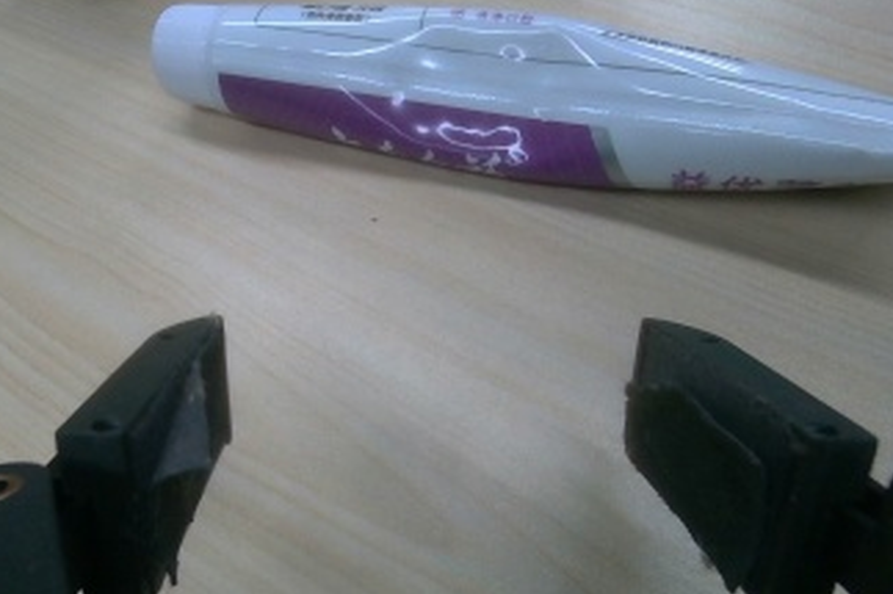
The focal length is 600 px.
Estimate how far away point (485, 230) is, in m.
0.151
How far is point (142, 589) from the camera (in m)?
0.069
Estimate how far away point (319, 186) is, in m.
0.166
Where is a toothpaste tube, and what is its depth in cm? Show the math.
Pixel: (534, 111)
Endpoints: (546, 181), (565, 19)
Size in the image = sqrt((565 - 546)^2 + (181 - 19)^2) = 163 px
Real size ≈ 3.7 cm
Distance = focal length * real size / size in the image = 600 * 3.7 / 163 = 13.6 cm
